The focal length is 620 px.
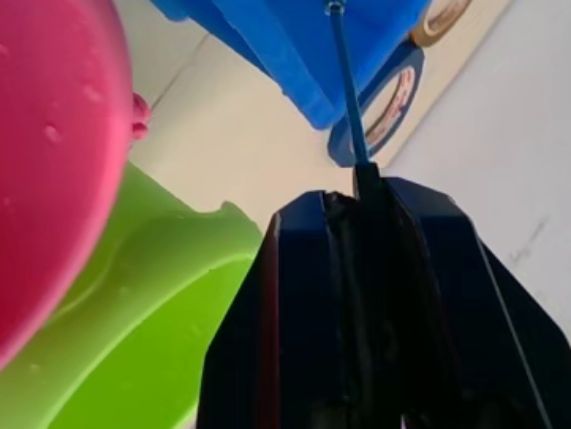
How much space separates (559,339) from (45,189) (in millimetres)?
100

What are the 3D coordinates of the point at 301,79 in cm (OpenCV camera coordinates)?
(0.5, -4.0, 18.3)

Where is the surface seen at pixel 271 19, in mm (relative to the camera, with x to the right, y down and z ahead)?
(-4, -50, 158)

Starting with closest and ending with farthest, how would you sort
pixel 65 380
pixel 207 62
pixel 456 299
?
1. pixel 456 299
2. pixel 65 380
3. pixel 207 62

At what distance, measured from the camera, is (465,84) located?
60.4 cm

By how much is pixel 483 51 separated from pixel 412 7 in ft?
1.43

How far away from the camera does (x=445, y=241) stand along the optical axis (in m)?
0.07

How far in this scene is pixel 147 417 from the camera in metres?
0.22

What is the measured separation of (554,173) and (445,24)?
0.757 feet

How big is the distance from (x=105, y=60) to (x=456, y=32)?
41.4 centimetres

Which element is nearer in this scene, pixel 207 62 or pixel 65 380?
pixel 65 380

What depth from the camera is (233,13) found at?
14.4 cm

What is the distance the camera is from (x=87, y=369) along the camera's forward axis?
14.7cm

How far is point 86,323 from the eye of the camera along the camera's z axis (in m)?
0.15

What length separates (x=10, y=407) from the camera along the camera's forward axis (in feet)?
0.48

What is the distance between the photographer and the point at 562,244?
563 millimetres

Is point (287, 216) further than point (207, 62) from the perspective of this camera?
No

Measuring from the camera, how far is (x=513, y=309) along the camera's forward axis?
6.5 centimetres

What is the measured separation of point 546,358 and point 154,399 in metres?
0.18

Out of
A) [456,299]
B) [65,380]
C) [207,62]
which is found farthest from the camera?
[207,62]

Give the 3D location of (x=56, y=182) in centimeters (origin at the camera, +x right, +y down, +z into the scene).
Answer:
(-4.5, -0.6, 12.4)

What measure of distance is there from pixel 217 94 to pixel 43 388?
0.597ft
